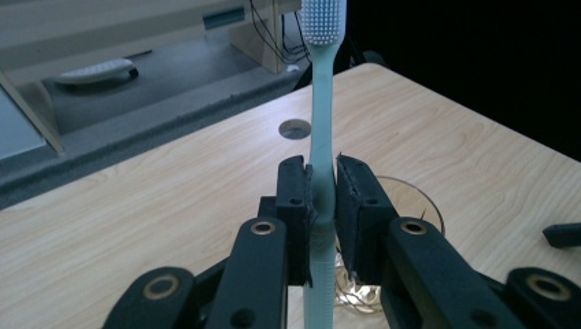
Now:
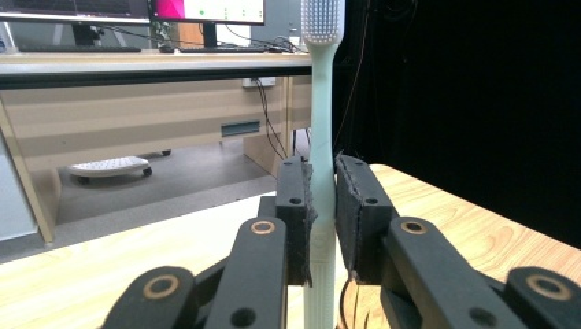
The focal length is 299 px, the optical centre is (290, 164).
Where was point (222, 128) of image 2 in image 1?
[205, 19]
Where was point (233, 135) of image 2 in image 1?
[217, 26]
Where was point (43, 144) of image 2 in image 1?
[17, 55]
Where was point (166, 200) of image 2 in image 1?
[160, 102]
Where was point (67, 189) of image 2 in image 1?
[58, 99]
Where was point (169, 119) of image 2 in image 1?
[144, 14]
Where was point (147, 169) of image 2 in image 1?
[133, 70]
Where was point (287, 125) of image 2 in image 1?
[274, 9]
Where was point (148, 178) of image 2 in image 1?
[136, 80]
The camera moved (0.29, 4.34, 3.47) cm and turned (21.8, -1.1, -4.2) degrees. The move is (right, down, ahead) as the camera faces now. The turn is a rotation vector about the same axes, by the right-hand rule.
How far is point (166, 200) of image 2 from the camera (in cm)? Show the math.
In image 1: (160, 102)
Lens distortion: small
With the camera's turn undone = (160, 102) rotated by (-21.8, 1.1, 4.2) degrees = (169, 208)
Disparity in y = 208 − 200 = 8 px, too small to triangulate
Depth ≈ 158.8 cm
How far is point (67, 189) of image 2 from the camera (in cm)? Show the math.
In image 1: (58, 99)
Lens distortion: small
With the camera's turn undone = (58, 99) rotated by (-21.8, 1.1, 4.2) degrees = (72, 198)
Disparity in y = 198 − 189 = 9 px, too small to triangulate
Depth ≈ 167.1 cm
